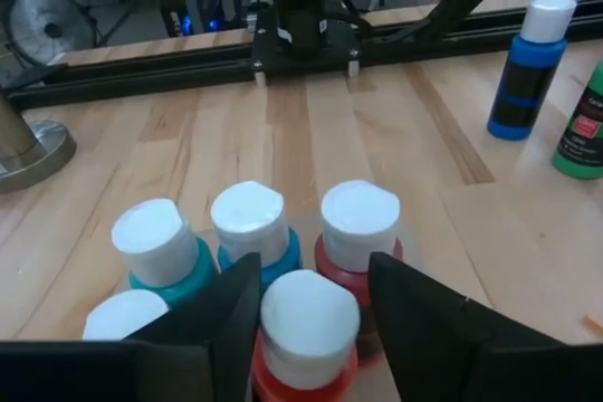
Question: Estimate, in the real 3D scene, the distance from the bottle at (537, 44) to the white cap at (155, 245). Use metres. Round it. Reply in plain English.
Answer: The bottle at (537, 44) and the white cap at (155, 245) sit about 0.28 metres from each other.

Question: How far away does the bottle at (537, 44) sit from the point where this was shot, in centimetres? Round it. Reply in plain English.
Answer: From where the picture was taken, the bottle at (537, 44) is about 25 centimetres away.

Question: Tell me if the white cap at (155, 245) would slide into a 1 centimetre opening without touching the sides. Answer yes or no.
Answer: No.

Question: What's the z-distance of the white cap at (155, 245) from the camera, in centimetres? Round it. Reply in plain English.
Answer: The range from the camera to the white cap at (155, 245) is 12 centimetres.

